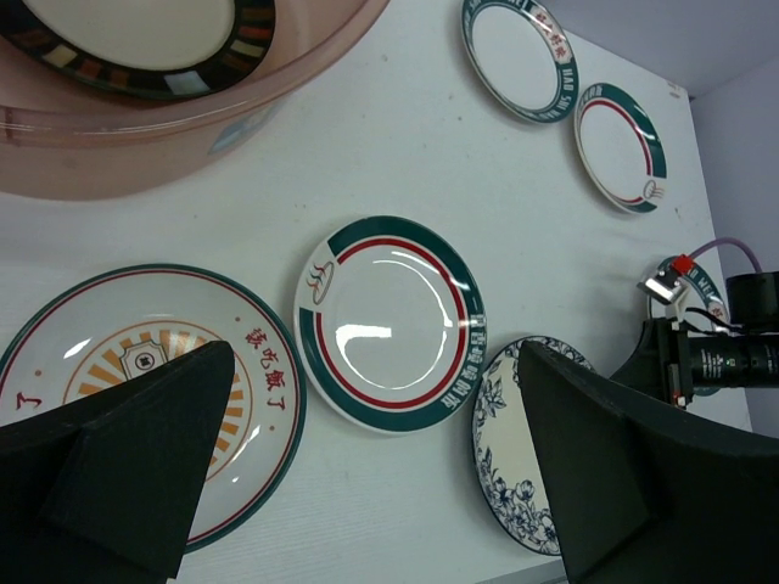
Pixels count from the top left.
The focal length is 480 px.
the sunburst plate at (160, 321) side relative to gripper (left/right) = left
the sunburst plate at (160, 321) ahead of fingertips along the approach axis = 126 mm
